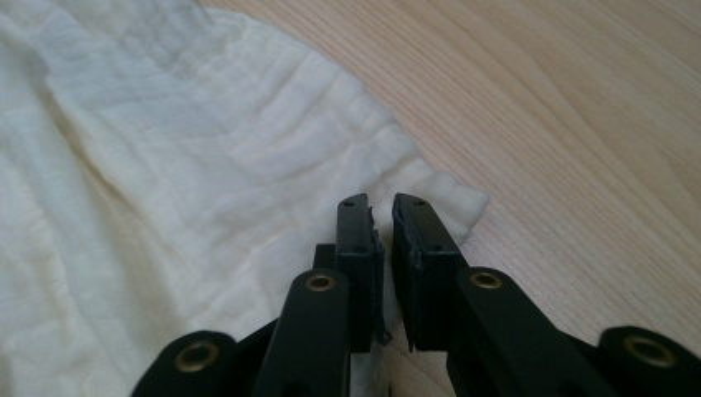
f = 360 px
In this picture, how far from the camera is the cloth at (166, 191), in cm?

9.6 cm

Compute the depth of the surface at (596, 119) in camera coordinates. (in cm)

13.9 cm

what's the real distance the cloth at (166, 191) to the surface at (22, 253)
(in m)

0.037 m

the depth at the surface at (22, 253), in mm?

89 mm

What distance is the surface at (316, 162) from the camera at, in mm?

106 mm

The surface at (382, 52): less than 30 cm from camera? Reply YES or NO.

YES

